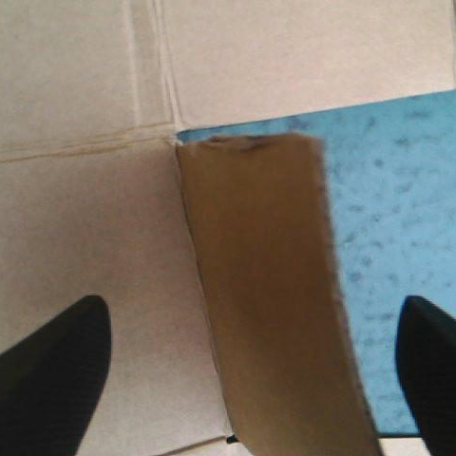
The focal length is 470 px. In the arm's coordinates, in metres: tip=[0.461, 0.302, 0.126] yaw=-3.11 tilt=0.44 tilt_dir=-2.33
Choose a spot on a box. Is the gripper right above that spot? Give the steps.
Box: pixel (69, 97)
Where the gripper would land: (218, 297)
Error right in the image ≈ -0.046 m
Error up in the image ≈ 0.061 m
Image right, in the arm's axes = (cos(yaw), sin(yaw)) = (cos(-3.11), sin(-3.11)) = (-1.000, -0.032)
Image up, in the arm's axes = (-sin(yaw), cos(yaw)) = (0.032, -1.000)
Move = error right × image right + error up × image up = -0.046 × (-1.000, -0.032) + 0.061 × (0.032, -1.000) = (0.048, -0.060) m
Goal = tip + move = (0.461, 0.302) + (0.048, -0.060) = (0.509, 0.242) m
Length of the move = √(0.048² + (-0.060)²) = 0.077 m
Lined up (within 0.02 m)? 0.077 ≥ 0.02, so no
